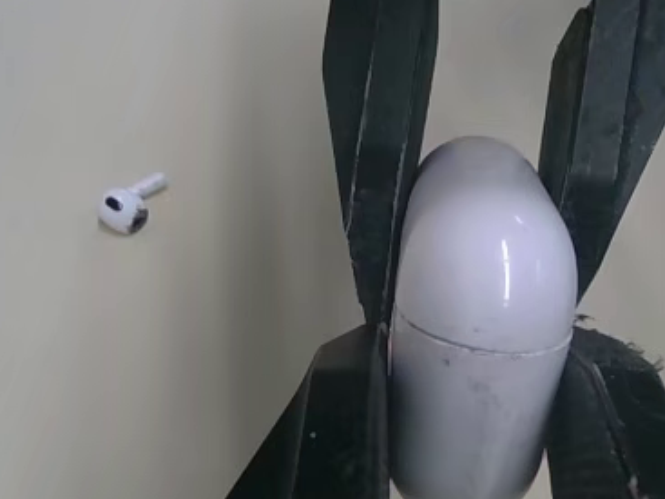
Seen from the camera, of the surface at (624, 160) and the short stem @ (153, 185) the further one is the short stem @ (153, 185).
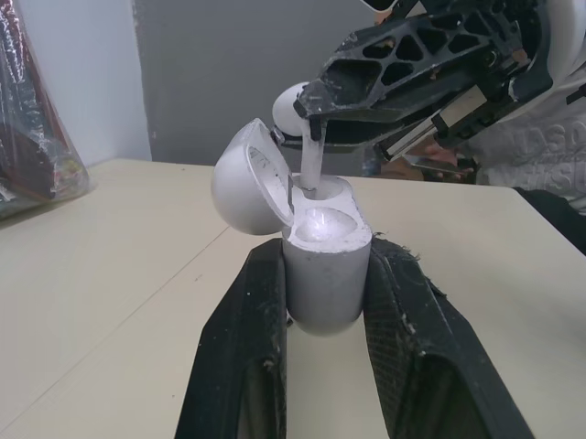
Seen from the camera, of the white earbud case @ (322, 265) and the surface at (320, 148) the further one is the surface at (320, 148).
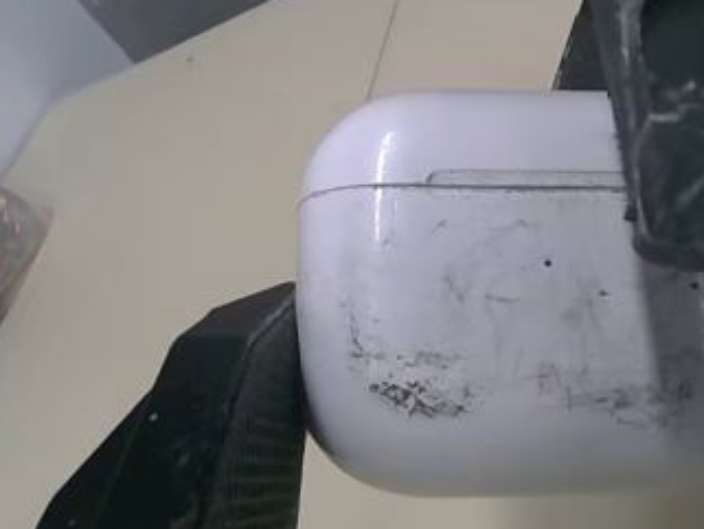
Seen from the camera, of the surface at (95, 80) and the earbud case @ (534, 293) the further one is the surface at (95, 80).
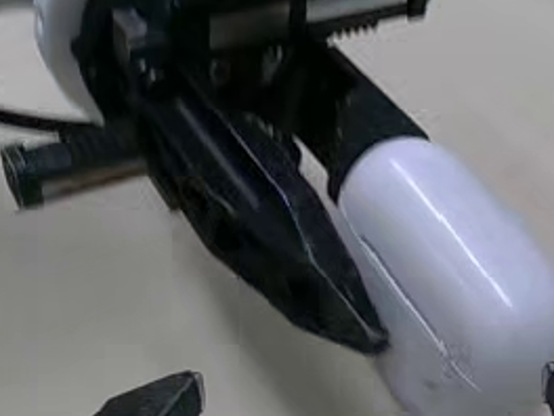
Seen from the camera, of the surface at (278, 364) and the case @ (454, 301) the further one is the surface at (278, 364).
